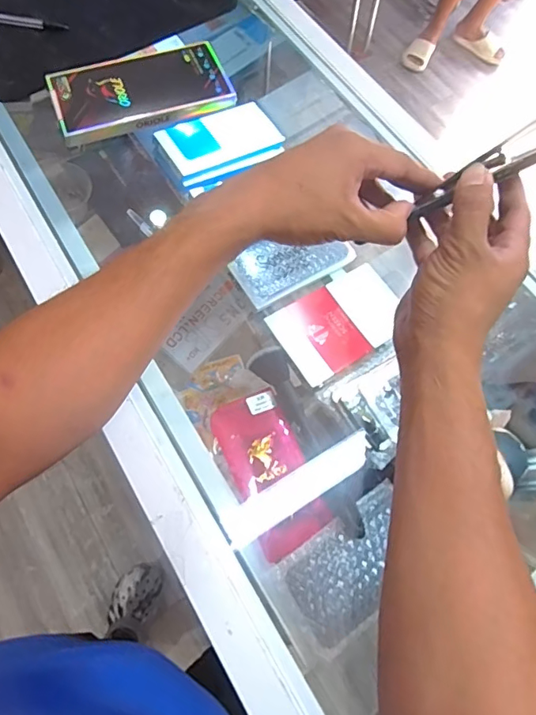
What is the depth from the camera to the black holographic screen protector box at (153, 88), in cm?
47.1
